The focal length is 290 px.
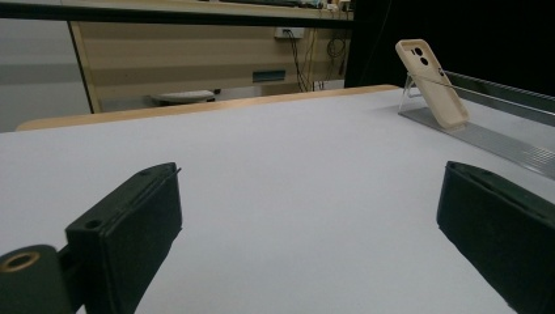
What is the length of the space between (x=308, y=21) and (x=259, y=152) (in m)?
1.107

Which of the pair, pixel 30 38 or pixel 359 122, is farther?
pixel 30 38

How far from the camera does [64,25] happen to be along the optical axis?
3.610 feet

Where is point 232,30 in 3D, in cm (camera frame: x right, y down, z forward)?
(-23.2, -64.3, 143.7)

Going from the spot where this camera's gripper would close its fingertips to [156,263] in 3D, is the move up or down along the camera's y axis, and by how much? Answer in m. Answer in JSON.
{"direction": "down", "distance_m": 0.022}

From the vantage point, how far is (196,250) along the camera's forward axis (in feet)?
0.688

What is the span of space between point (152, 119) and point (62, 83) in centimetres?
108.7

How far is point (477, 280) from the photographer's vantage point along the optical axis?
0.662 ft

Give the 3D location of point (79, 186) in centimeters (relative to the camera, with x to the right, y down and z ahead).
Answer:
(-18.6, 2.7, 26.4)

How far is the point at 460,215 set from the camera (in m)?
0.086

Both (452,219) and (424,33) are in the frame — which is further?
(424,33)

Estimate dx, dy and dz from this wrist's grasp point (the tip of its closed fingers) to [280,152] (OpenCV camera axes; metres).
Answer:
(-0.006, -0.014, 0.238)

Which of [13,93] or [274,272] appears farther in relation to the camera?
[13,93]

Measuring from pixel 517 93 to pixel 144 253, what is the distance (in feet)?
1.686

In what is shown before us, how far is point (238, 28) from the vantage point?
1.446 metres

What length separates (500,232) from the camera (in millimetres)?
73

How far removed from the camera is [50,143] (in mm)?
330

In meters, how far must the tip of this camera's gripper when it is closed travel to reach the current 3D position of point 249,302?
0.108

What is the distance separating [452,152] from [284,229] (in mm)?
285

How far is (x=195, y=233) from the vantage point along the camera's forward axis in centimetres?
22.4

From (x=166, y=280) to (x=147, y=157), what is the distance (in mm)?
172

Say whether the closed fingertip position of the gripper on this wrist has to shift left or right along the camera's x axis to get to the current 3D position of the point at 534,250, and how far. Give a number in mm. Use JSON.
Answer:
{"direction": "right", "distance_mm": 49}

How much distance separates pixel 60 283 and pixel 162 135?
1.128 ft

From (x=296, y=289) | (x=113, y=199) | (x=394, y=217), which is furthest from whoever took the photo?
(x=394, y=217)

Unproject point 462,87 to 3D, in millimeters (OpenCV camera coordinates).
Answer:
(305, -116, 466)

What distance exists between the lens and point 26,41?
106.9 cm

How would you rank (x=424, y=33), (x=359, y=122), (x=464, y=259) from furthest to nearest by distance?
(x=424, y=33)
(x=359, y=122)
(x=464, y=259)
